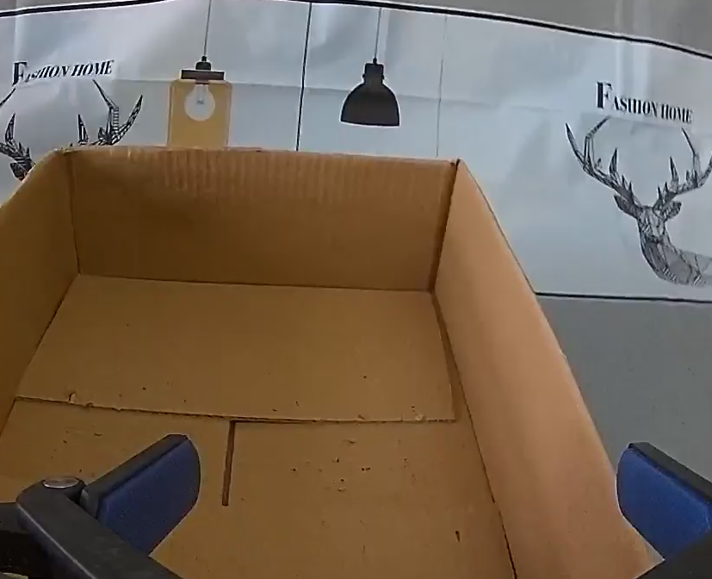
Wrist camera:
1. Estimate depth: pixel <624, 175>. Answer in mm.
636 mm from the camera.
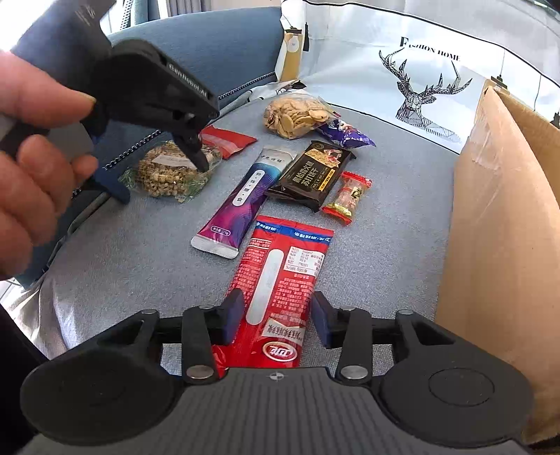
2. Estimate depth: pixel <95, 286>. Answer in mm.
182 mm from the camera.
